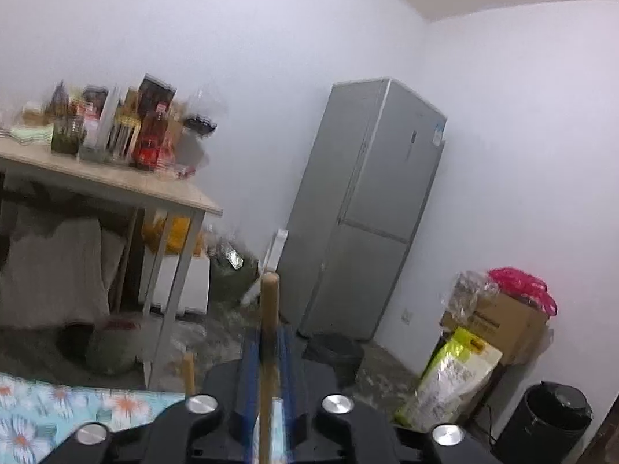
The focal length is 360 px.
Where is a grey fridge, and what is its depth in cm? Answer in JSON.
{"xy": [366, 211], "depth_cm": 200.1}
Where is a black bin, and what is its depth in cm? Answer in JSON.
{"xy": [540, 430], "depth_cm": 94.5}
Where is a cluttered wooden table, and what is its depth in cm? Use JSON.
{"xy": [48, 165], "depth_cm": 78.2}
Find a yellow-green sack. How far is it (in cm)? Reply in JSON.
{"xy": [452, 374], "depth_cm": 133.0}
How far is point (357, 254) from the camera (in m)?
2.074
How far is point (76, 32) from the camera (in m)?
1.638
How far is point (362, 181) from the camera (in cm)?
193.0
